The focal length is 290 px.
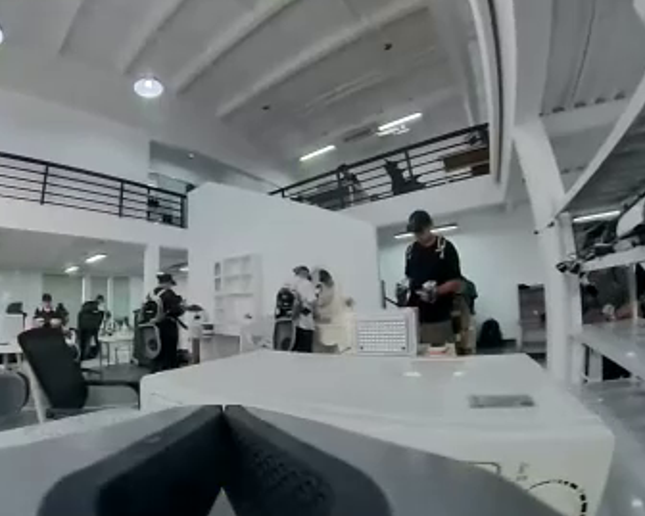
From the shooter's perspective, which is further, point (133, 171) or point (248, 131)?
point (248, 131)

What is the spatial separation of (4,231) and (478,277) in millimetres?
8589

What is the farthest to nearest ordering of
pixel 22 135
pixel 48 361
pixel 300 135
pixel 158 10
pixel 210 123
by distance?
pixel 300 135, pixel 210 123, pixel 158 10, pixel 22 135, pixel 48 361

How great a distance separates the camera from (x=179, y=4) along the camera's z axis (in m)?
3.695

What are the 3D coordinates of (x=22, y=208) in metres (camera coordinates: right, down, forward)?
(-4.724, -0.879, 2.993)

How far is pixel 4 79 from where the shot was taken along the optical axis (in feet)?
8.698

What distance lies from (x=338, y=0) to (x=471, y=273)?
5.607 meters

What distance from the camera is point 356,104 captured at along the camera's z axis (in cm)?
713.5

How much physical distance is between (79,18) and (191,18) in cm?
209.4

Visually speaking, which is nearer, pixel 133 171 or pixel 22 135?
pixel 22 135

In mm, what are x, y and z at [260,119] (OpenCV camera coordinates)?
(-1499, -3709, 7216)

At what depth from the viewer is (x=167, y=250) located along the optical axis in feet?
18.191

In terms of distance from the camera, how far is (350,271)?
13.357 feet

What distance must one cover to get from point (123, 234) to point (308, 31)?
548.5 cm

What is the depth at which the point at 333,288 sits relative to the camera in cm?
409.9

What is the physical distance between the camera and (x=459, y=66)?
537.5 centimetres

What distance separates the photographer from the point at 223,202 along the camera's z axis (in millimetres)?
5242

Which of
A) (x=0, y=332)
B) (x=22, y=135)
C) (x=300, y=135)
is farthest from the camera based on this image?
(x=300, y=135)

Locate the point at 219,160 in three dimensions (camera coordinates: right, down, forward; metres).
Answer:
(-2.543, -2.579, 6.942)

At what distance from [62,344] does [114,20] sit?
5.903 metres

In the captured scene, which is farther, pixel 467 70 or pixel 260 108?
pixel 260 108

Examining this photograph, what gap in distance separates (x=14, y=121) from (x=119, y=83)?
2476 mm

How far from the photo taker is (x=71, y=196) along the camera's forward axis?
12.600 ft
